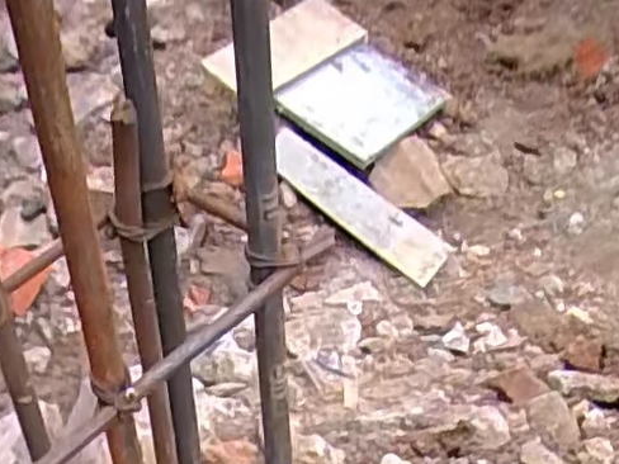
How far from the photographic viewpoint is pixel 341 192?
1132 mm

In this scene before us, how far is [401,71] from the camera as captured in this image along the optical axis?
1.29 metres

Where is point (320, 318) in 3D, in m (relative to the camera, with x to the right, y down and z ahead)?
(0.013, 0.107, 1.036)

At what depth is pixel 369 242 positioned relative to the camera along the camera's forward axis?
1138 mm

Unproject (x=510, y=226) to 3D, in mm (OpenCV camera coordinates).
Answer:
(285, -8, 1191)

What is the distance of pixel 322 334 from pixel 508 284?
0.26 meters

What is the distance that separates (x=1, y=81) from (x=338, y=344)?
89.2 centimetres

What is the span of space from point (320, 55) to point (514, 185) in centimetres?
34.2

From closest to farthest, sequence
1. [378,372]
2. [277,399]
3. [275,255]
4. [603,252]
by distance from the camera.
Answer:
[275,255]
[277,399]
[378,372]
[603,252]

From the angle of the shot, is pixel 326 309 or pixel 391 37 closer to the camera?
pixel 326 309

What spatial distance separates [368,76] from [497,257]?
0.33m

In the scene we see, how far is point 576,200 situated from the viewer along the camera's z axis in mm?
1185

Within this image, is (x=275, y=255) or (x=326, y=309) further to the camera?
(x=326, y=309)

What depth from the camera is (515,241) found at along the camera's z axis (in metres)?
1.17

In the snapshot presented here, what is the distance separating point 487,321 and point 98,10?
4.059 ft

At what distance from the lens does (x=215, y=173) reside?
3.789 ft

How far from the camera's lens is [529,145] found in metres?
1.26

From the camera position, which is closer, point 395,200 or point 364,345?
point 364,345

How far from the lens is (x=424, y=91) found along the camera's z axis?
4.164 feet

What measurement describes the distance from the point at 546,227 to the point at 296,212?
0.35m

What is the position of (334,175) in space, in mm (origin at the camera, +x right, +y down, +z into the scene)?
(34, -77, 1152)

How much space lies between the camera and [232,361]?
95.5 cm

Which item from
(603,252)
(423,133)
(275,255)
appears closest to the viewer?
(275,255)
